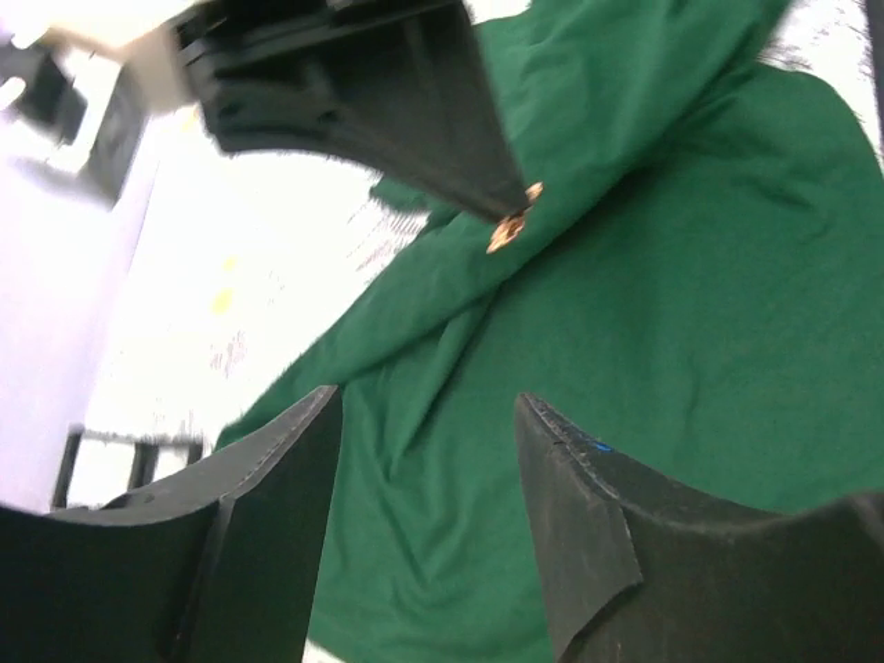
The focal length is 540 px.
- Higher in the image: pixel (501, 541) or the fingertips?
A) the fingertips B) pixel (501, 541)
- A)
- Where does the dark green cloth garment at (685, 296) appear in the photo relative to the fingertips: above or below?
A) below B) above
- B)
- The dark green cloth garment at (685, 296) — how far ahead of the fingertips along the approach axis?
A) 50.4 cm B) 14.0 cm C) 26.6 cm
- B)
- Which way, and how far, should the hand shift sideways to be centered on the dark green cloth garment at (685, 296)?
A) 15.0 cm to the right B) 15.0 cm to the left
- A)
